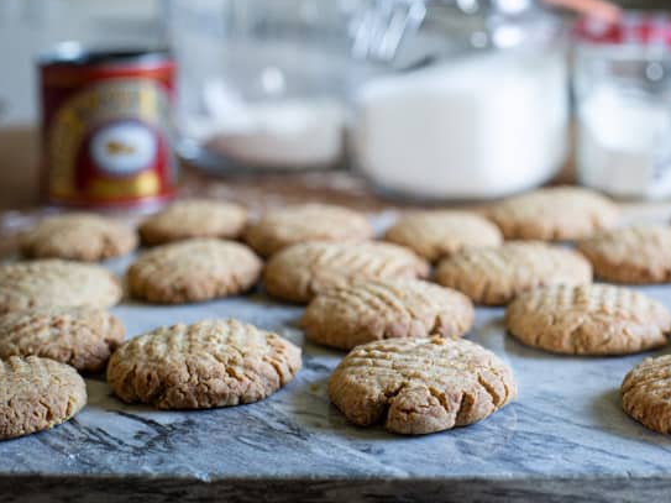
How long is the round cookie @ [203, 366]? Roughly is fine.
In real life, the round cookie @ [203, 366] is about 77 millimetres long.
gripper aperture needed for the red tin can @ [106, 127]? Roughly is fine.
The physical width of the red tin can @ [106, 127] comes out to 84 millimetres.
I'd like the distance from the camera to the glass jar filled with flour @ [459, 73]. Roughly is fine.
Seen from the camera, the glass jar filled with flour @ [459, 73] lies at a depth of 890 millimetres.
How do the round cookie @ [203, 366] and the red tin can @ [106, 127] compare, which is closer to the camera?
Of the round cookie @ [203, 366] and the red tin can @ [106, 127], the shallower in depth is the round cookie.
